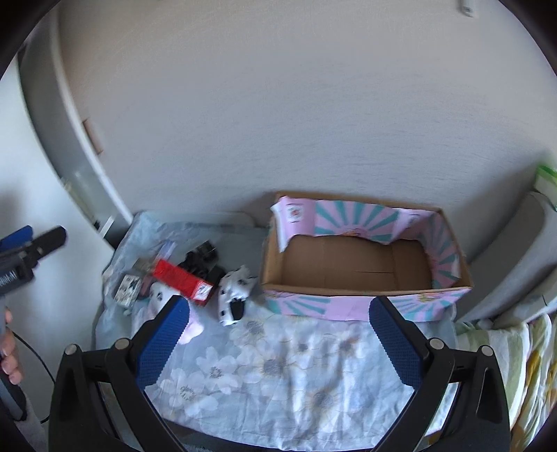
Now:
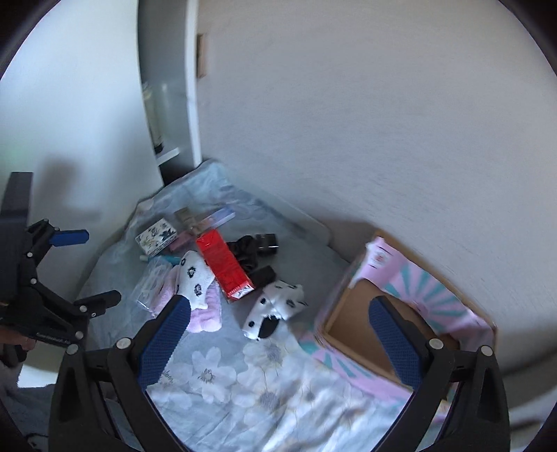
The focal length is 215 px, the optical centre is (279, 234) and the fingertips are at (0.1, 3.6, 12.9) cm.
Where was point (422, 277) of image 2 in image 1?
[339, 207]
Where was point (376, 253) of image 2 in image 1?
[289, 210]
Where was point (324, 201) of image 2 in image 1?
[231, 195]
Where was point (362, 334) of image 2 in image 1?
[309, 272]
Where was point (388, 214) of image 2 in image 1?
[278, 176]
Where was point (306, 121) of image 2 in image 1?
[185, 146]
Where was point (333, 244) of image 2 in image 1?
[258, 223]
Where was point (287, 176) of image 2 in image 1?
[195, 193]
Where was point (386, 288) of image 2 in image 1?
[317, 232]
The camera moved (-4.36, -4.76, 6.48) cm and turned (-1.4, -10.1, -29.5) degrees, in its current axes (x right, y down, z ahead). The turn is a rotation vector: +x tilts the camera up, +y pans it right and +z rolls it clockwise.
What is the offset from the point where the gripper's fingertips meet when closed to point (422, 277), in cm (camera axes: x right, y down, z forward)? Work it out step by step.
Same point in image 1: (339, 207)
Lens distortion: too large to triangulate
Depth by eye ~ 24.6 cm
Right of the camera ~ 20.0 cm
Down from the camera ~ 6.0 cm
Offset = (right, down, depth) - fingertips = (20.0, 6.0, 24.6) - (0.1, 3.6, 12.9) = (19.9, 2.4, 11.7) cm
Between the fingers? no
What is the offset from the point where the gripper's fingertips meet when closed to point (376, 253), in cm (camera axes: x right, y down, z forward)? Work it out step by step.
Same point in image 1: (289, 210)
Lens distortion: too large to triangulate
Depth by eye ~ 27.6 cm
Right of the camera ~ 13.6 cm
Down from the camera ~ 2.6 cm
Offset = (right, down, depth) - fingertips = (13.6, 2.6, 27.6) - (0.1, 3.6, 12.9) = (13.5, -1.0, 14.7) cm
Between the fingers? no
